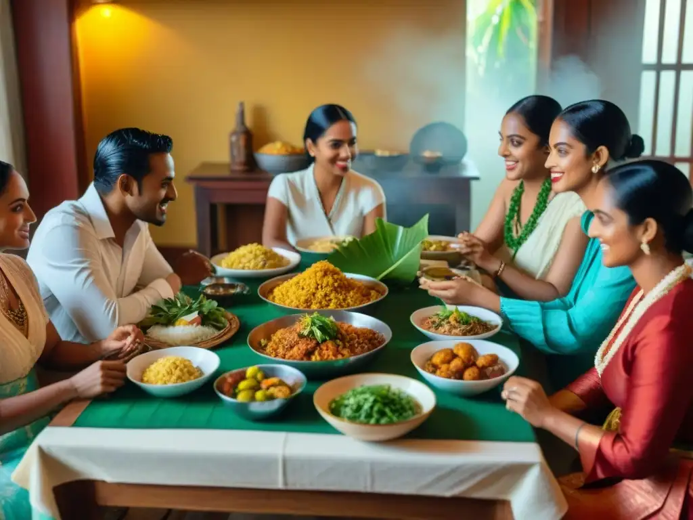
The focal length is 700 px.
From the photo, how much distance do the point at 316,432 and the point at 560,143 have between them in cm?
127

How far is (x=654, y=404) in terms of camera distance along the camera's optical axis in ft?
4.65

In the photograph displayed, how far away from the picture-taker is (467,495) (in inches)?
55.6

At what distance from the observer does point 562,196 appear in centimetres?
261

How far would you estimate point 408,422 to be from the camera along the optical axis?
140 cm

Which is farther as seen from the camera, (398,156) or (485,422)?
(398,156)

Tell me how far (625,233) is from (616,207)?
6cm

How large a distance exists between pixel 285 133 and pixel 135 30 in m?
1.20

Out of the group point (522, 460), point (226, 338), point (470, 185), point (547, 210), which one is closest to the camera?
point (522, 460)

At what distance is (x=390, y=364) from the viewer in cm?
183

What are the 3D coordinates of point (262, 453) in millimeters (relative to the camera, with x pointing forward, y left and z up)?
(1407, 167, -387)

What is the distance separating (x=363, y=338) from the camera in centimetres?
184

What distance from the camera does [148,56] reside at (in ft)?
15.5

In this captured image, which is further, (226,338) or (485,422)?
(226,338)

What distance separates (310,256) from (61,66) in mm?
2460

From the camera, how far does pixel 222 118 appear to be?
190 inches

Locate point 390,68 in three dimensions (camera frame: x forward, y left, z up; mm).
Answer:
(4707, -297, 1285)

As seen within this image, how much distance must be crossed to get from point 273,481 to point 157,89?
3.89 m

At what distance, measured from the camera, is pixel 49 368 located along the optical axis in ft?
6.70

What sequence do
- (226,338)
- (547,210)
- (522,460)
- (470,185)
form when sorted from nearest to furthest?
(522,460) < (226,338) < (547,210) < (470,185)

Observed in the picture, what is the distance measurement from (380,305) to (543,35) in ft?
9.56

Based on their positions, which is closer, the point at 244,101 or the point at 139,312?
the point at 139,312

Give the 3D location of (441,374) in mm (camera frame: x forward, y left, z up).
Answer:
(1663, -225, -270)
